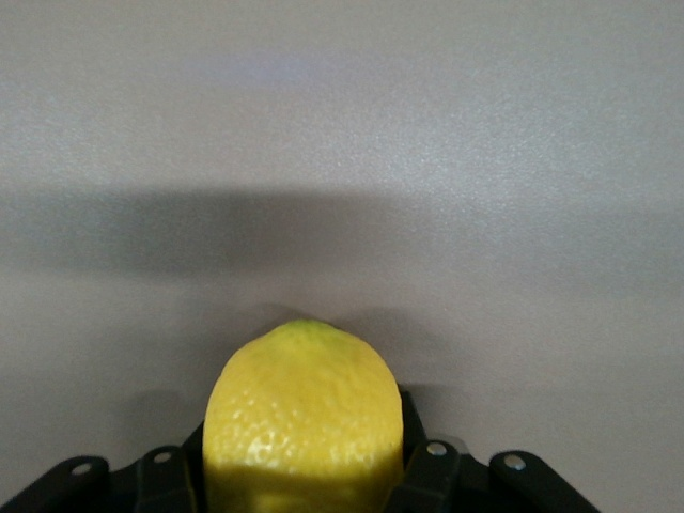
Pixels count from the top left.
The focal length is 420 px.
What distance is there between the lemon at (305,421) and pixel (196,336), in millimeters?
About 67mm apart.
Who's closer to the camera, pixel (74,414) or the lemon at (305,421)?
That's the lemon at (305,421).
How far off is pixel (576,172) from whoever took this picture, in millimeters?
Pixel (576,172) sits about 139mm away.
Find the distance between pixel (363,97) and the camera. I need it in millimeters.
Approximately 137mm.
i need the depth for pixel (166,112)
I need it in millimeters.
About 138mm.
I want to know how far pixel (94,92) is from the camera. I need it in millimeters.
About 138mm.
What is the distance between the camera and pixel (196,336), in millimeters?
About 149mm.
